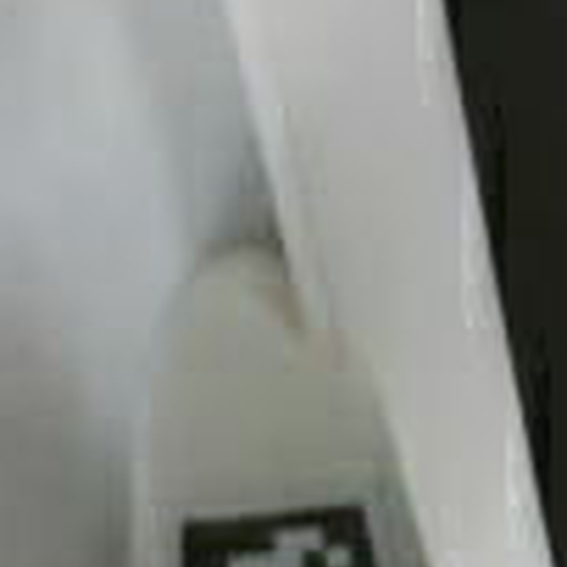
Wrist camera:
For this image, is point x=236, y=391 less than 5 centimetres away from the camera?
No.

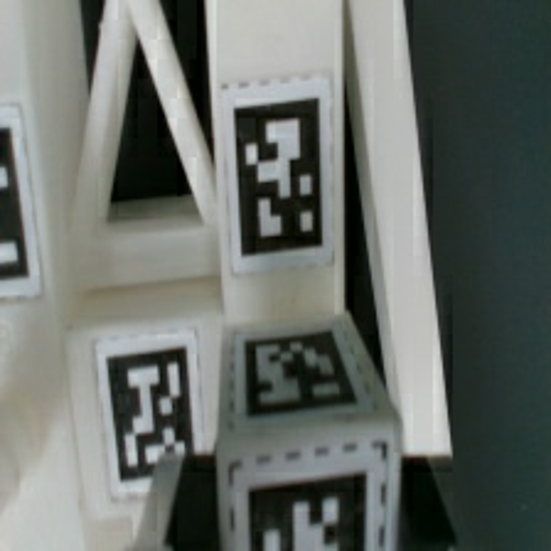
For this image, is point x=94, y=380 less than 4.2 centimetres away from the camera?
No.

